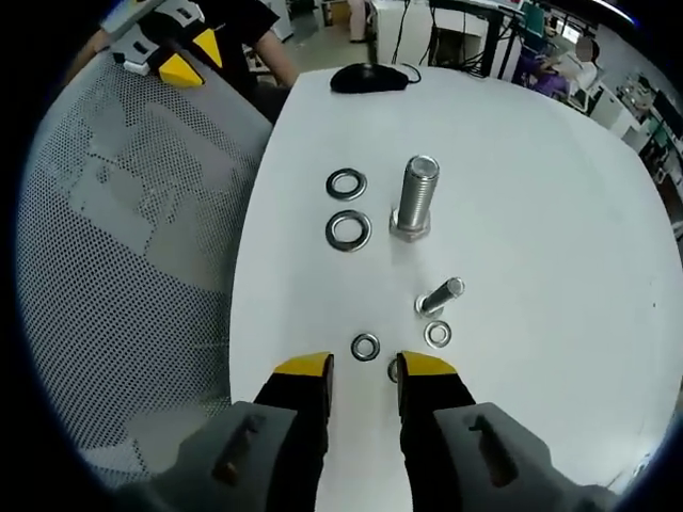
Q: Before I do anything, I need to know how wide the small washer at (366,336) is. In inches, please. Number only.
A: 0.7
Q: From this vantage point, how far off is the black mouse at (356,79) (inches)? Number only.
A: 9.5
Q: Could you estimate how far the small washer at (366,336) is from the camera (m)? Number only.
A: 0.145
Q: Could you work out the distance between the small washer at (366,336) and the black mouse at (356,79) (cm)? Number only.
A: 31.3
